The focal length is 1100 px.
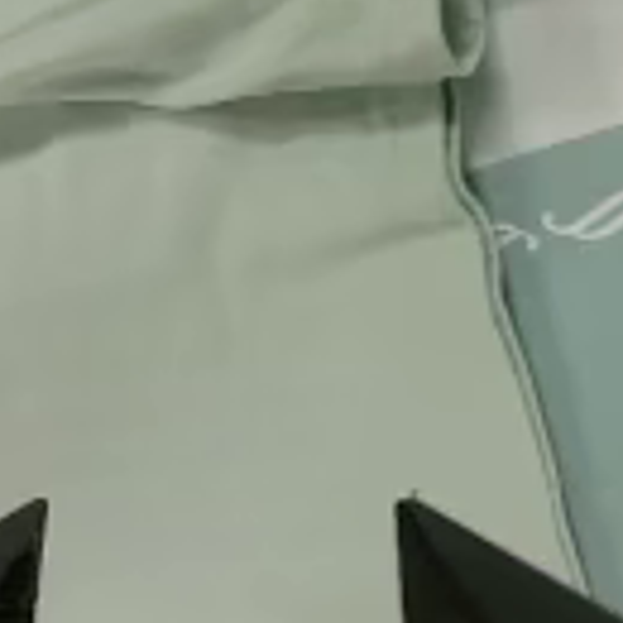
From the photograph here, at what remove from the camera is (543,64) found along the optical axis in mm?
262

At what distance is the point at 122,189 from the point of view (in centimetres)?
34.5

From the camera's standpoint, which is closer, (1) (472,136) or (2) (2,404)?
(1) (472,136)

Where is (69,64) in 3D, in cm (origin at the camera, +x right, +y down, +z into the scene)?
(-7.7, -7.9, 34.5)

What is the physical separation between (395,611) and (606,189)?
13.8 cm

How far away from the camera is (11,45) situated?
35.9 centimetres

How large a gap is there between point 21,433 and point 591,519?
0.212 meters

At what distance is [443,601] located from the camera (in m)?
0.172

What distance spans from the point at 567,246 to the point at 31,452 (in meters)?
0.219

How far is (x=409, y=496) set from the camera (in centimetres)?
31.0

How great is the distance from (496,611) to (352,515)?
172 millimetres

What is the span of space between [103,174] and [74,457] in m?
0.104

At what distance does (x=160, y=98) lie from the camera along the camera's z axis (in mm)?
328

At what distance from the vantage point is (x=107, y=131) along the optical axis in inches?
13.53

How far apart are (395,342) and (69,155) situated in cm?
13.0

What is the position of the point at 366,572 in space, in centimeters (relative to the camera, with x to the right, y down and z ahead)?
(1.6, 7.7, 32.5)

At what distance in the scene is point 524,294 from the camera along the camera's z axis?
10.88 inches

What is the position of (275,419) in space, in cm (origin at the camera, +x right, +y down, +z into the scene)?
(-1.1, 3.2, 33.0)

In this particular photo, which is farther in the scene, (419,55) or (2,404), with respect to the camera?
(2,404)

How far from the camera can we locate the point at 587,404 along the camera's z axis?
0.894ft
